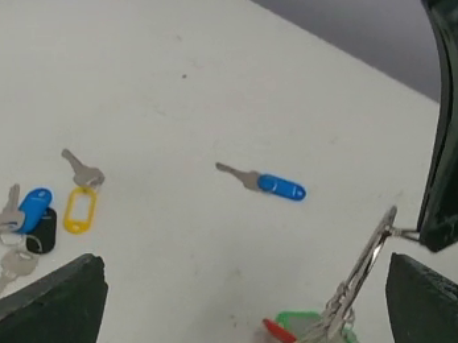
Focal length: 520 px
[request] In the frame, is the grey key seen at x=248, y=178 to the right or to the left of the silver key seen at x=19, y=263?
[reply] right
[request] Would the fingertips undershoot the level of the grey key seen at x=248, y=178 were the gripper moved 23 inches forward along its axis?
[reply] No
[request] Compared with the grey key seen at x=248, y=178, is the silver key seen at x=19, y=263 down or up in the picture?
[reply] down
